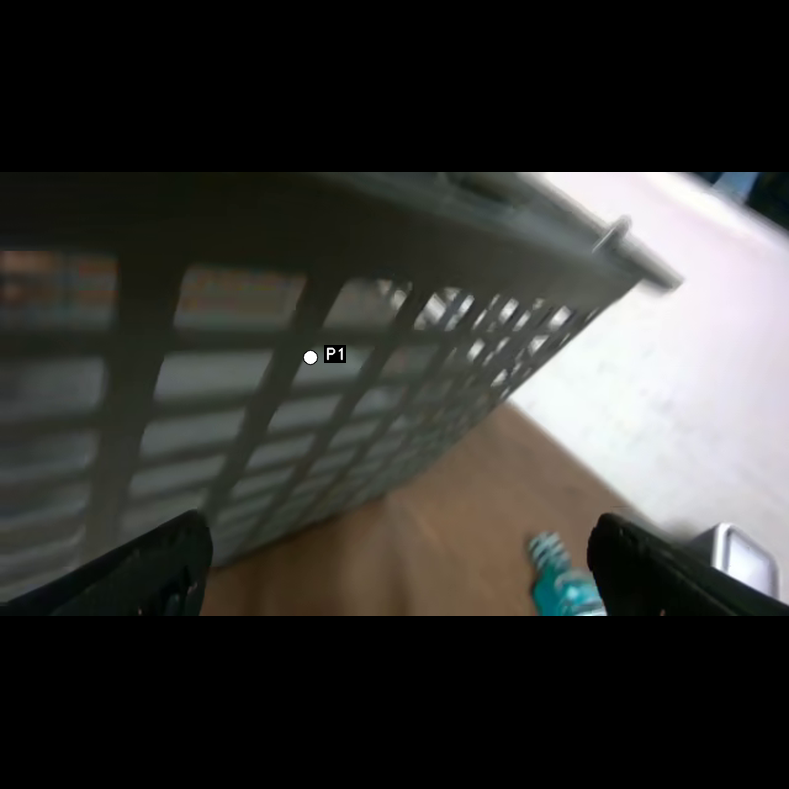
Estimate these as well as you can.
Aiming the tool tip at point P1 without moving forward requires 2.5 centimetres left and 3.1 centimetres up.
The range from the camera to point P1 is 11.6 centimetres.
